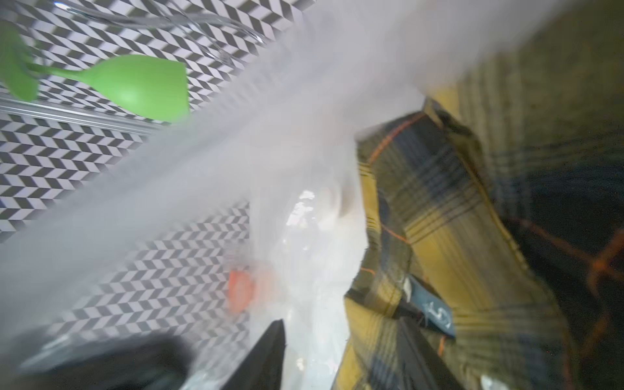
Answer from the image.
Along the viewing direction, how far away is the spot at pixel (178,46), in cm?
about 41.3 centimetres

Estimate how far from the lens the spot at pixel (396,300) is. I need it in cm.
about 13.6 centimetres

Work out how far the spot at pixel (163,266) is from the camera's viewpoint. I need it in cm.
about 63.9 centimetres

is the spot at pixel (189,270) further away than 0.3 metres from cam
yes

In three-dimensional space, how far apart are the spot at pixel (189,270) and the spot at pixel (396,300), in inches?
about 28.2 inches

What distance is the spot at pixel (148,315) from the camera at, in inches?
about 23.8 inches

